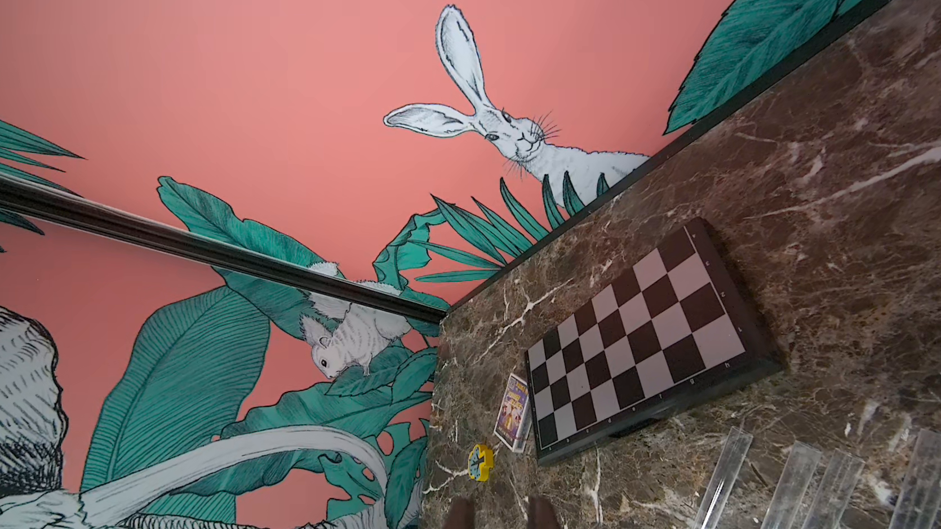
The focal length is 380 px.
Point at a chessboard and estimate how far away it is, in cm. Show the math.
Position in the image: (667, 342)
Edges: (605, 288), (663, 417)
Size in pixels = √((663 − 605)² + (417 − 288)²) = 141 px
Real size ≈ 14.1 cm
Distance from the camera = focal length × real size ÷ size in pixels = 380 × 14.1 ÷ 141 = 38.0 cm
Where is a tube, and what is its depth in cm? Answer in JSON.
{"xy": [738, 440], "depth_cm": 30.3}
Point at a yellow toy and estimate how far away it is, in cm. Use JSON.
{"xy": [479, 463], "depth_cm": 58.9}
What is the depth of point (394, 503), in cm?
77.3
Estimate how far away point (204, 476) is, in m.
0.627
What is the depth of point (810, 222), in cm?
30.3
